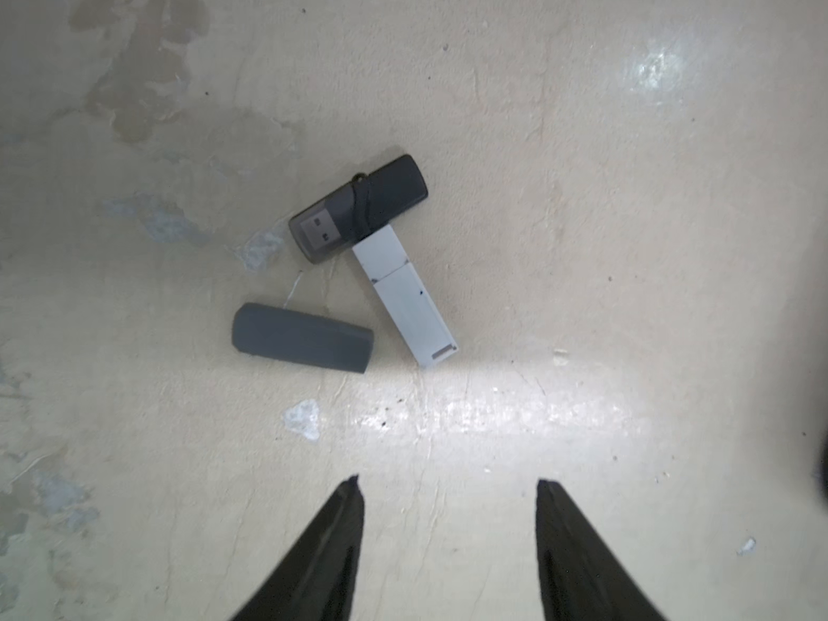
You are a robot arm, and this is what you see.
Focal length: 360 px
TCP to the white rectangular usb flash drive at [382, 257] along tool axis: 6.9 centimetres
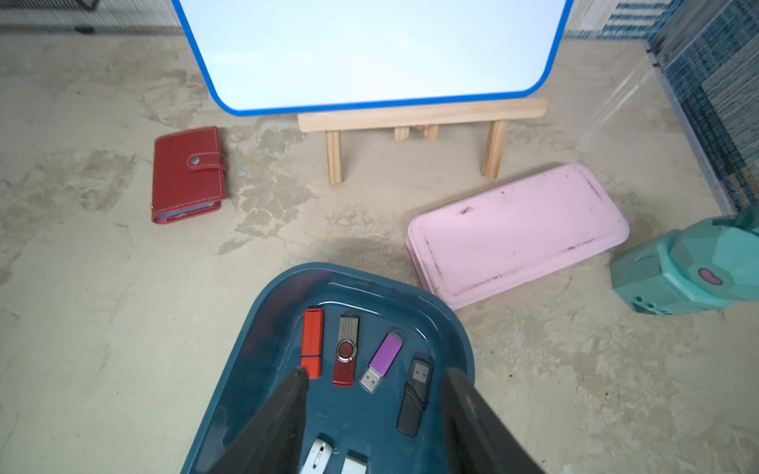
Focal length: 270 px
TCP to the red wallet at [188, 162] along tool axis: 25.0 centimetres
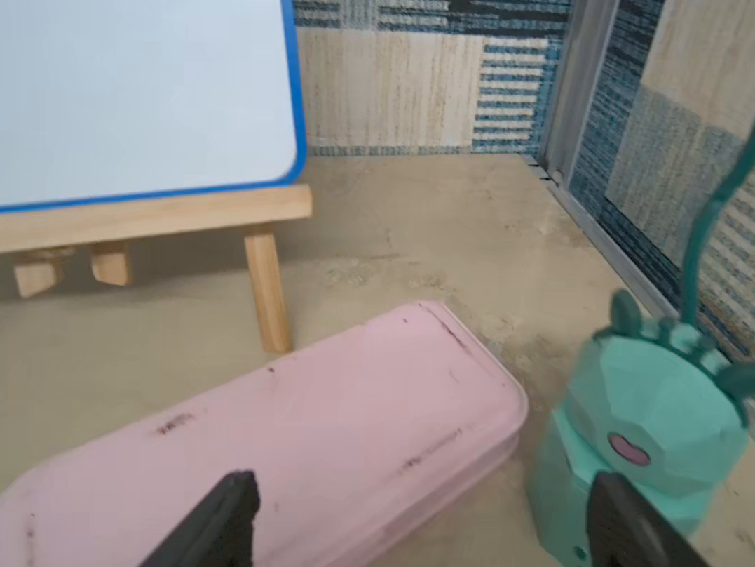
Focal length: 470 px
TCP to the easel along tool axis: 12.2 centimetres
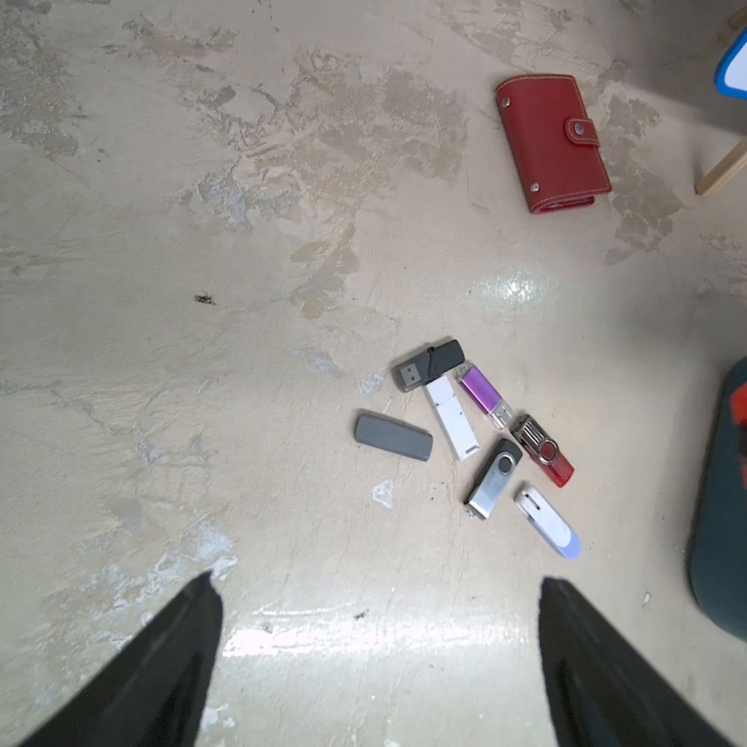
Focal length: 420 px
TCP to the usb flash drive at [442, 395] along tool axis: 19.4 centimetres
